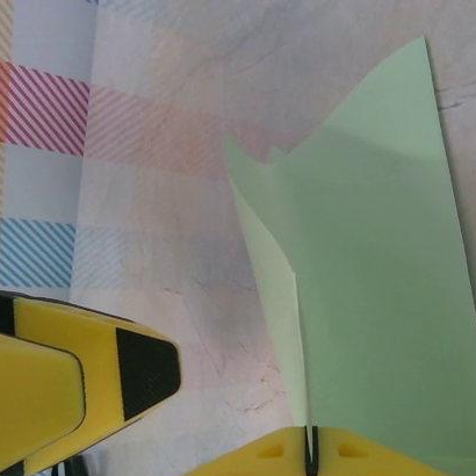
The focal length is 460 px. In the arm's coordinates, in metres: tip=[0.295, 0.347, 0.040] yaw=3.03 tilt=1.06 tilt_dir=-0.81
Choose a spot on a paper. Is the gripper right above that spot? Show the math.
Paper: pixel (355, 208)
Where the gripper would land: (411, 434)
Gap right in the picture ≈ -0.016 m
Gap up in the picture ≈ 0.061 m
Picture right, in the arm's axes = (cos(yaw), sin(yaw)) = (cos(3.03), sin(3.03)) = (-0.994, 0.111)
Picture up, in the arm's axes = (-sin(yaw), cos(yaw)) = (-0.111, -0.994)
Move = gap right × picture right + gap up × picture up = -0.016 × (-0.994, 0.111) + 0.061 × (-0.111, -0.994) = (0.009, -0.062) m
Goal = tip + move = (0.295, 0.347) + (0.009, -0.062) = (0.304, 0.285) m
Length of the move = √(0.009² + (-0.062)²) = 0.063 m
Lined up (within 0.02 m)? 0.063 ≥ 0.02, so no
